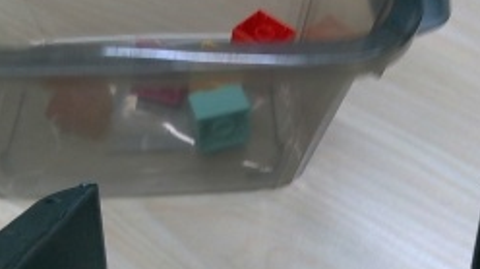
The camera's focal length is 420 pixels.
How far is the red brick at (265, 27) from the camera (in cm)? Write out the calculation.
Real size ≈ 3.9 cm
Endpoints: (235, 27), (291, 27)
Apparent size = 291 − 235 = 56 px
Distance = focal length × real size / apparent size = 420 × 3.9 / 56 = 29.2 cm
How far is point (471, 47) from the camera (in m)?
0.320
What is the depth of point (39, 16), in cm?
29.0
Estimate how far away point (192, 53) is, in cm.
12.7
